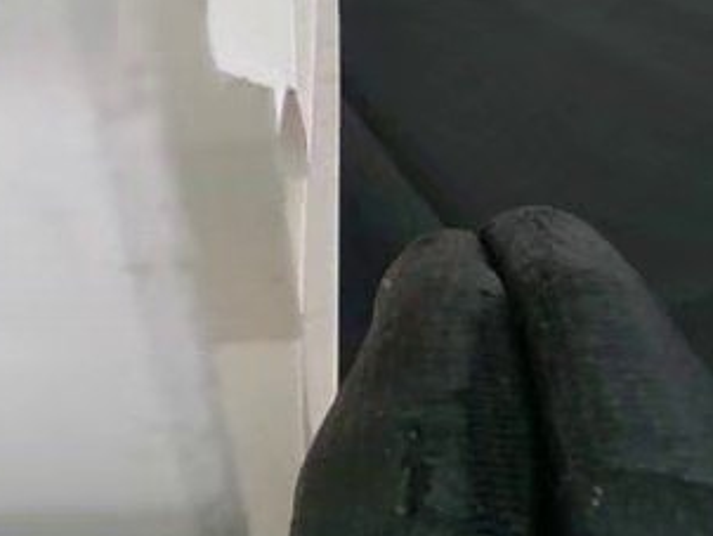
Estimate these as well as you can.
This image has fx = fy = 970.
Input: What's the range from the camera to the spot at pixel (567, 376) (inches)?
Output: 2.7 in, roughly.
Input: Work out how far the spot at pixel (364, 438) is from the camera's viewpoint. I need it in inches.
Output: Maybe 2.5 in.
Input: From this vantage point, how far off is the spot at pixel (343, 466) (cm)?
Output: 6.3 cm.
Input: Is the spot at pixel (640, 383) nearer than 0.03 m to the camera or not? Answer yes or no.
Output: No
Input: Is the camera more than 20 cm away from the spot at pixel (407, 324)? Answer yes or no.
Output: No
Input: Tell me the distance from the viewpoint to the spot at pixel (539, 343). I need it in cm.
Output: The camera is 7.1 cm from the spot at pixel (539, 343).
